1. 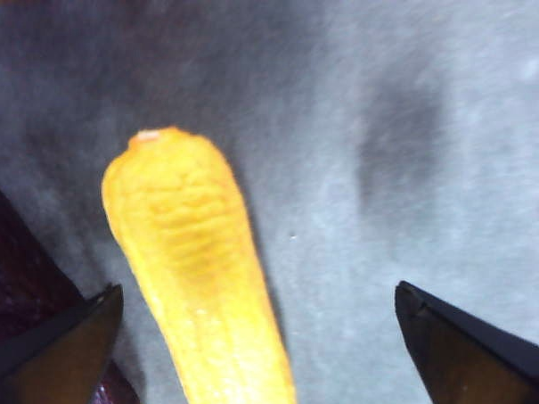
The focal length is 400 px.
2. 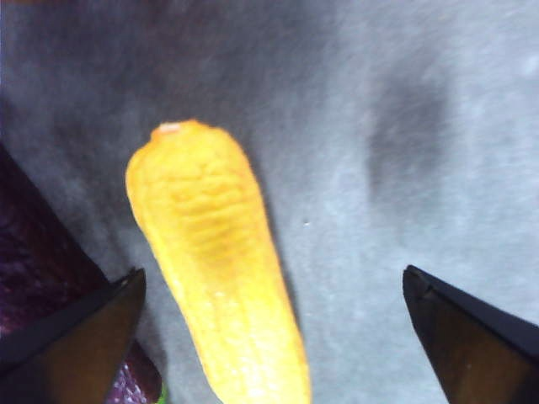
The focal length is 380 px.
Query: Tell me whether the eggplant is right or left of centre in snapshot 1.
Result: left
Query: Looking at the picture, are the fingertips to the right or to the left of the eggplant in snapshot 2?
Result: right
